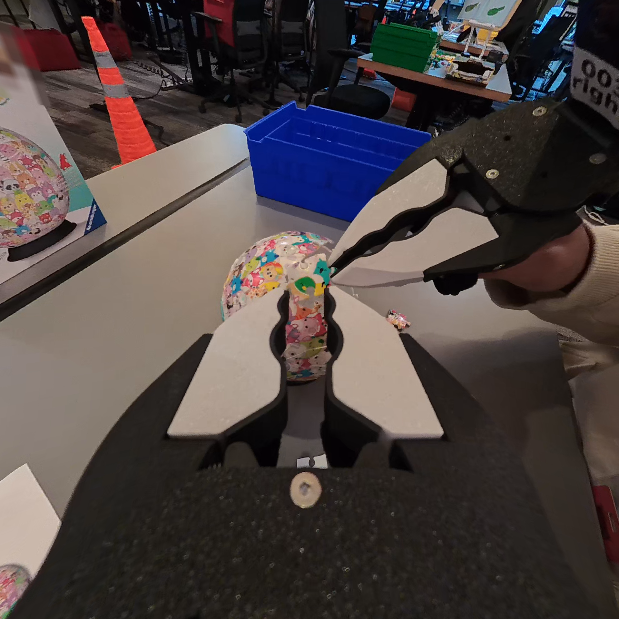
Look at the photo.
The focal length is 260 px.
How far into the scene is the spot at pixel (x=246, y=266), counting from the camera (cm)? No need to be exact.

Maybe 19 cm.

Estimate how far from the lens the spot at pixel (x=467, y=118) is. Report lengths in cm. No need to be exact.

244 cm.

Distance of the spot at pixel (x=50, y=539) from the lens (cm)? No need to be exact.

Estimated at 17 cm.

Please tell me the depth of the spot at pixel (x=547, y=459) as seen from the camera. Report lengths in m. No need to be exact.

Close to 0.24 m.

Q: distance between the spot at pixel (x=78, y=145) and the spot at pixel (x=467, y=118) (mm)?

It's about 3263 mm.

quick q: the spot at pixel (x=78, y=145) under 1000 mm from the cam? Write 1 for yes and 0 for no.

0

